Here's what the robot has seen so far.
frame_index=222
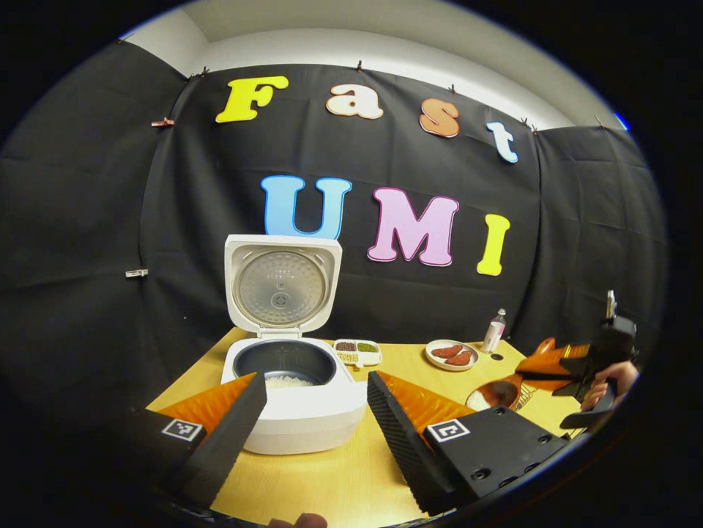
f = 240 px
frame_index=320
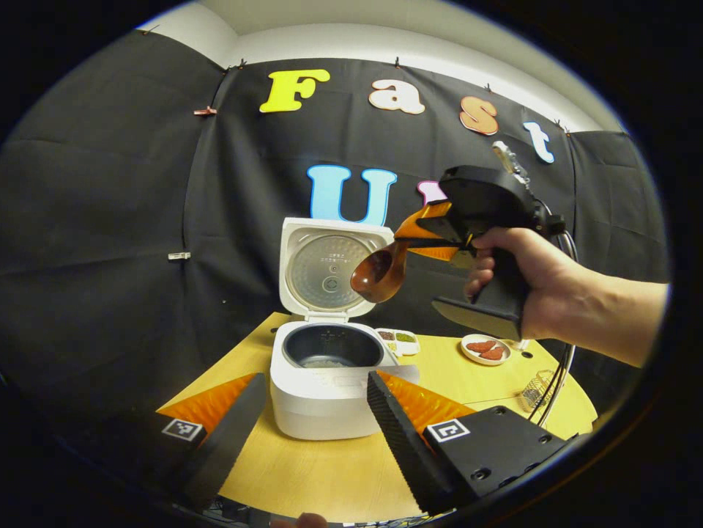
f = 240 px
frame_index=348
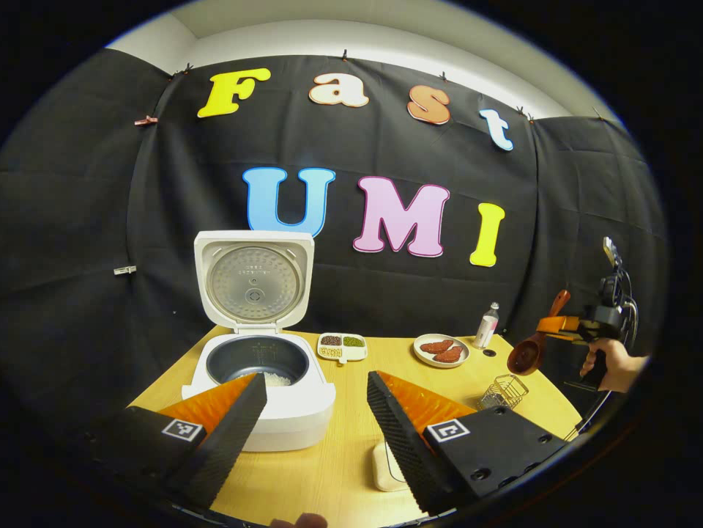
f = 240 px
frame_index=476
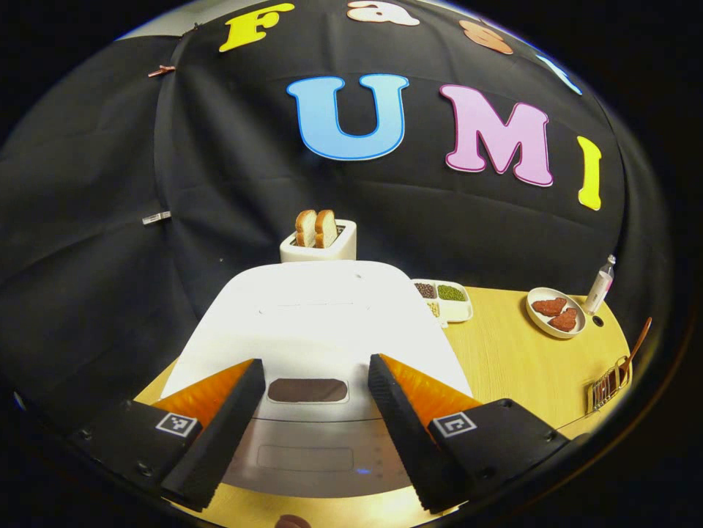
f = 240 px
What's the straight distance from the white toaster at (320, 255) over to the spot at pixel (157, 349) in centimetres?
77.4 cm
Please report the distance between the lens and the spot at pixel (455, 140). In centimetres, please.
49.3 cm
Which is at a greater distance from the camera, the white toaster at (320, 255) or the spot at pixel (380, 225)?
the spot at pixel (380, 225)
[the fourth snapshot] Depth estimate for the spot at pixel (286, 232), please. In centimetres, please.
67.2 cm
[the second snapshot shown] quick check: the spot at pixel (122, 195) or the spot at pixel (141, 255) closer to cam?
the spot at pixel (122, 195)
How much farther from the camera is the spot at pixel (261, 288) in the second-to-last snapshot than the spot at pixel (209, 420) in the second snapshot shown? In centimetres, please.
39.7 cm
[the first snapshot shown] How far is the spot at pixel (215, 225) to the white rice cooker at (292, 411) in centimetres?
76.0 cm
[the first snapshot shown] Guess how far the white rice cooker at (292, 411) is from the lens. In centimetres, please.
24.8 cm
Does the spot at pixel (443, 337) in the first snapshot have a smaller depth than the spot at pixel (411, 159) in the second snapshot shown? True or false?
false
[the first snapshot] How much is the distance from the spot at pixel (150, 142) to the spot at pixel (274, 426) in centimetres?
110.8 cm
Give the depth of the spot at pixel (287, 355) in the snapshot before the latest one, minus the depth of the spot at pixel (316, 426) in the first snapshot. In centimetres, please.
21.8 cm
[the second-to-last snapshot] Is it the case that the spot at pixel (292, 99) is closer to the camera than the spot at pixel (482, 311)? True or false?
true
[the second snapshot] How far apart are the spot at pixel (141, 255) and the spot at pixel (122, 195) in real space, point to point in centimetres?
25.5 cm
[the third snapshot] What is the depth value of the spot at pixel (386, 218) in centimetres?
82.4 cm
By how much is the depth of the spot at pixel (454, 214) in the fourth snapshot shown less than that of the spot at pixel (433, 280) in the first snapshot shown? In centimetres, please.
30.4 cm
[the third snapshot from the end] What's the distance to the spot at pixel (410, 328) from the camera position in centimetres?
92.3 cm
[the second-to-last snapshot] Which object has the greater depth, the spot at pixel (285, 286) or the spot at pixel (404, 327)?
the spot at pixel (404, 327)
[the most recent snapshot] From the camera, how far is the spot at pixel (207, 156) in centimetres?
55.1 cm
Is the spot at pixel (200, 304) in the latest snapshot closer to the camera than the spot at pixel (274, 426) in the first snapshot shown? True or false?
false
